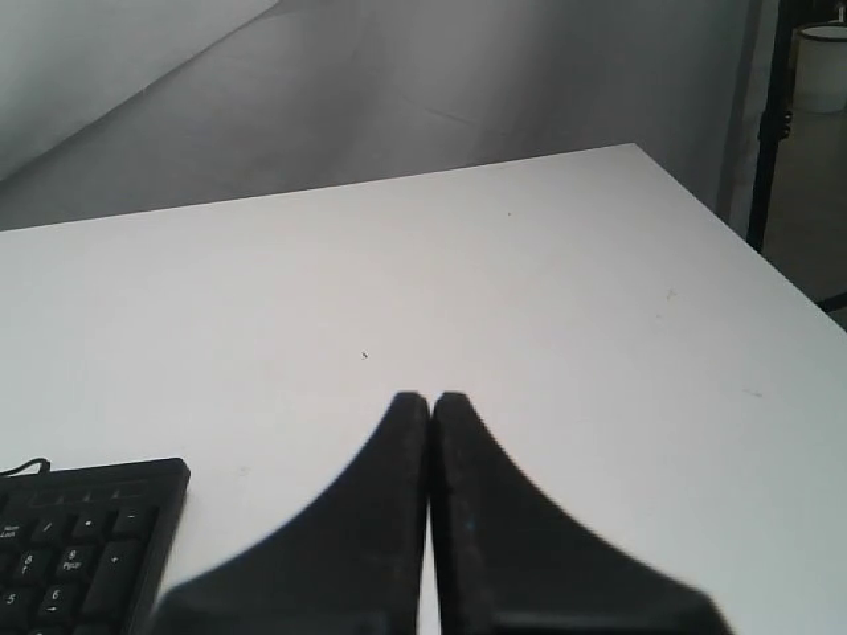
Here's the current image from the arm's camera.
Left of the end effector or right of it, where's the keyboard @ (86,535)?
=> left
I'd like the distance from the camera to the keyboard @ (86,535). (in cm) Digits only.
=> 31.9
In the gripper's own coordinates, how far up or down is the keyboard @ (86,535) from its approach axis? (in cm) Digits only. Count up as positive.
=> -14.8
